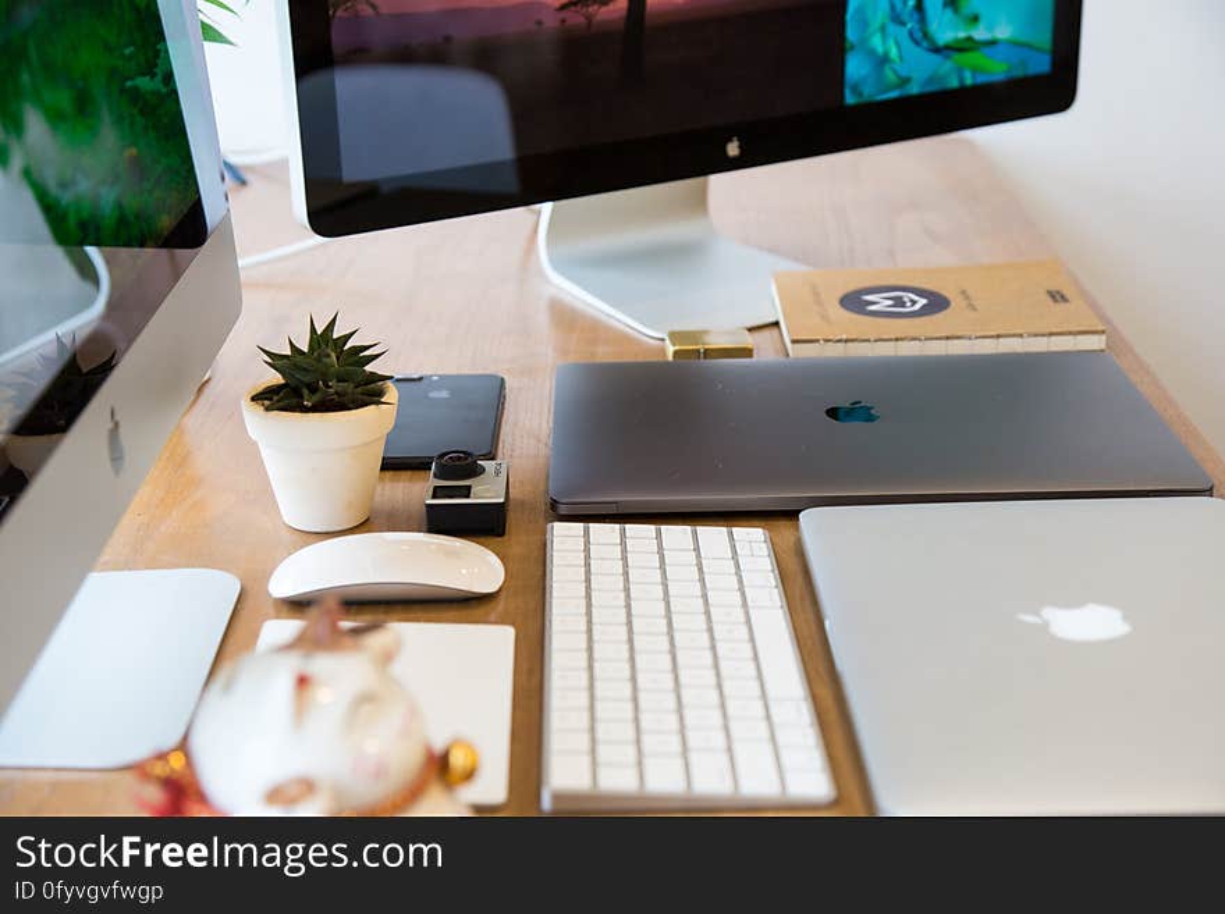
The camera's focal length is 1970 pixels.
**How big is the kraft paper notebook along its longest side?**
201 mm.

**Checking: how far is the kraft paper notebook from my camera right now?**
1275 mm.

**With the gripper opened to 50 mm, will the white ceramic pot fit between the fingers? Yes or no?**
No.

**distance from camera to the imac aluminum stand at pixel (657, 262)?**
1400 mm.

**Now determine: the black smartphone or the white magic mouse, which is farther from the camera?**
The black smartphone.

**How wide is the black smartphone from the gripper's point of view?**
79 mm.

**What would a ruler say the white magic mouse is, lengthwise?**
113 mm.

